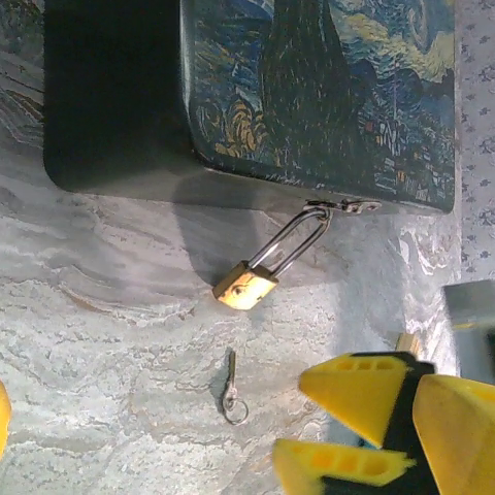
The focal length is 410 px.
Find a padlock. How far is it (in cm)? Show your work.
Pixel: (250, 281)
Opposite edges: (226, 303), (328, 208)
Apparent size = sqrt((328 - 226)^2 + (303 - 208)^2) = 139 px
True size: about 7.5 cm
Distance from the camera = focal length * true size / apparent size = 410 * 7.5 / 139 = 22.1 cm
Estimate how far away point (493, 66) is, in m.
0.63
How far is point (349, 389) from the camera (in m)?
0.25
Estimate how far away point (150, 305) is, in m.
0.20
